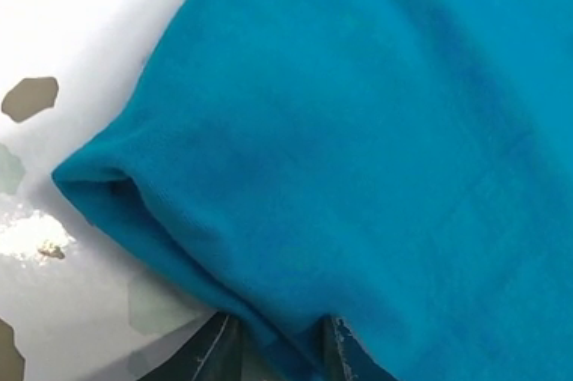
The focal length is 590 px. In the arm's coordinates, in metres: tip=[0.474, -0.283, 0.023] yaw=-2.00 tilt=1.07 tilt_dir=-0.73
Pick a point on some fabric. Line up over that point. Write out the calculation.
Fabric: at (412, 121)
Where the gripper would land: (280, 324)
Gap right in the image ≈ 0.036 m
Gap up in the image ≈ 0.057 m
Image right, in the arm's axes = (cos(yaw), sin(yaw)) = (cos(-2.00), sin(-2.00)) = (-0.416, -0.909)
Image up, in the arm's axes = (-sin(yaw), cos(yaw)) = (0.909, -0.416)
Move = gap right × image right + gap up × image up = 0.036 × (-0.416, -0.909) + 0.057 × (0.909, -0.416) = (0.037, -0.056) m
New position = tip + move = (0.474, -0.283) + (0.037, -0.056) = (0.511, -0.339) m
Length of the move = √(0.037² + (-0.056)²) = 0.067 m
Lined up to begin with (within 0.02 m)? 0.067 ≥ 0.02, so no
